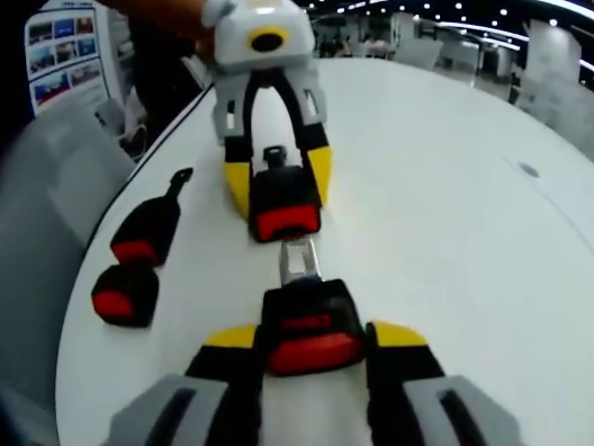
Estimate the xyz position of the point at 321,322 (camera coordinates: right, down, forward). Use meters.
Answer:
(0.011, 0.046, 0.102)

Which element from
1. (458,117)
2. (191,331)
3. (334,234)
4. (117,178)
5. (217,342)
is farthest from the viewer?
(458,117)

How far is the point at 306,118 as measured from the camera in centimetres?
18.0

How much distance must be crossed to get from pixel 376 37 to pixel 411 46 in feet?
14.047

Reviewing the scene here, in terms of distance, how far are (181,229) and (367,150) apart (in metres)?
0.226

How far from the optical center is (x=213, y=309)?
0.460 feet

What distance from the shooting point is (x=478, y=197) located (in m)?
0.194

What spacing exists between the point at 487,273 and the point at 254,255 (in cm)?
17.7

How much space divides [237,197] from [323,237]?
7.4 cm

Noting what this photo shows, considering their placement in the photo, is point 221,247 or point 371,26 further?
point 371,26

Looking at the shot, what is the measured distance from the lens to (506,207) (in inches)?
7.08

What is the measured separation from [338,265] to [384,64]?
133.8 cm

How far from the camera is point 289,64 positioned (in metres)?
0.164

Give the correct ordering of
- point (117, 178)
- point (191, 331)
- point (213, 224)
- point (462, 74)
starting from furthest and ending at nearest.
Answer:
point (462, 74)
point (117, 178)
point (213, 224)
point (191, 331)

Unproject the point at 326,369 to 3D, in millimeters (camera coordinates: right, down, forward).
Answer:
(15, 77, 107)

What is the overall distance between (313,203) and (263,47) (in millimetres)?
117

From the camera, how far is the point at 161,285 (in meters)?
0.155

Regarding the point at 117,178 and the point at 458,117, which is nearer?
the point at 117,178

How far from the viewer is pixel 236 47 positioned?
128 mm

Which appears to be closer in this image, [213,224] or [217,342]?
[217,342]

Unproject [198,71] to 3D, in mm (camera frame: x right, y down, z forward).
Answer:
(-469, -705, 881)

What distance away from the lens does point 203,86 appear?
0.900 m

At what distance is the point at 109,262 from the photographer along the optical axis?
176mm
